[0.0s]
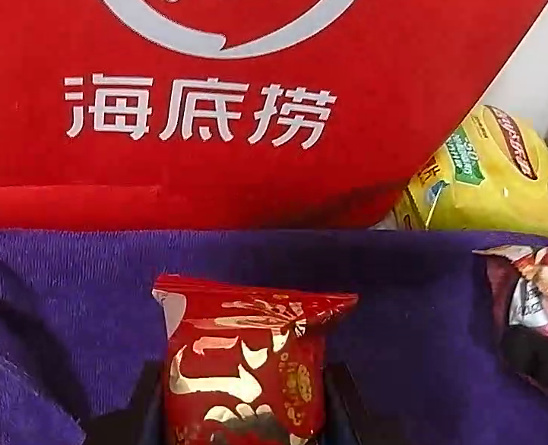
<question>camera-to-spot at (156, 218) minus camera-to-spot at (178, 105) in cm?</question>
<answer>3.9</answer>
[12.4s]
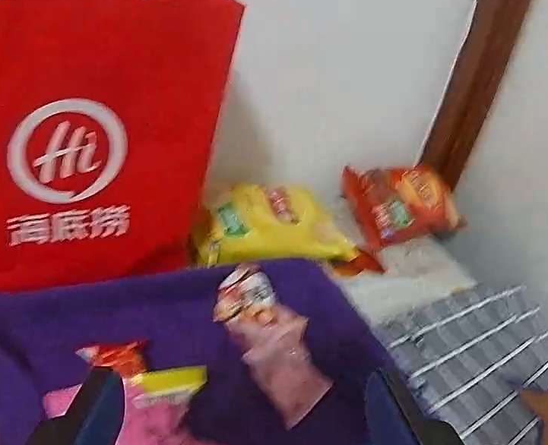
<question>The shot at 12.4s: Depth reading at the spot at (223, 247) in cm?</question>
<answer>45.5</answer>
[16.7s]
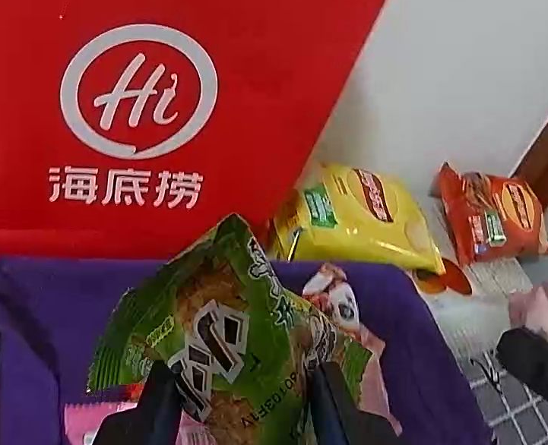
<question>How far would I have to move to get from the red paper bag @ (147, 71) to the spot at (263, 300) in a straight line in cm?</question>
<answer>16.3</answer>
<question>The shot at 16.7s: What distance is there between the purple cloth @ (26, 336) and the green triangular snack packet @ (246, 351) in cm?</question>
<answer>20.8</answer>
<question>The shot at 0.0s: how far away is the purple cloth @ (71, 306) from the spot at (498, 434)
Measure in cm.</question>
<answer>21.8</answer>
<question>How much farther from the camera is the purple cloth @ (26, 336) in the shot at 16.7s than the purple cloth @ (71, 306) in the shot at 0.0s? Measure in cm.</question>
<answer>7.1</answer>
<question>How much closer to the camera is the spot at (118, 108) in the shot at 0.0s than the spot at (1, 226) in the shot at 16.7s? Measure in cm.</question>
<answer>11.6</answer>
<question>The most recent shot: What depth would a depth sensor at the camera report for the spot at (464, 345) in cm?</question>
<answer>40.9</answer>
